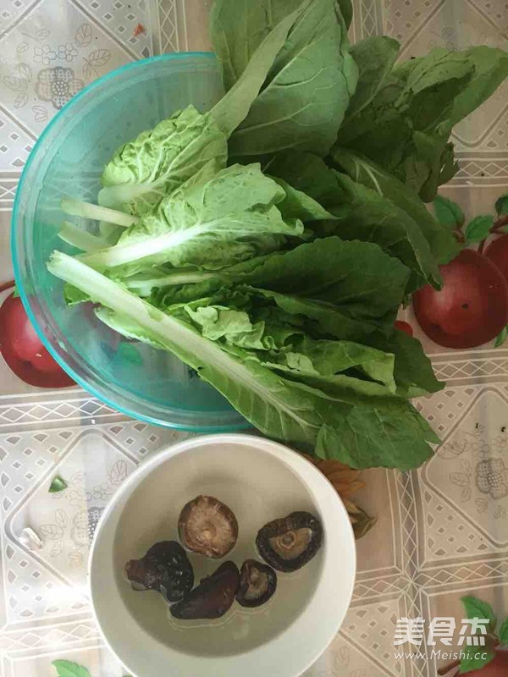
Query: The mushroom cap at (162, 570) is how far from the wrinkled mushroom cap at (210, 595)?
Result: 3.7 cm
Query: Guess the length of the wrinkled mushroom cap at (210, 595).
Result: 5.2 cm
Query: 40 cm: is the teal plastic bowl at (44, 217) wider than that? Write 1 for yes and 0 for no.
Result: 0
Query: Longest visible extent of the leafy green vegetable at (262, 381)?
Result: 25.7 cm
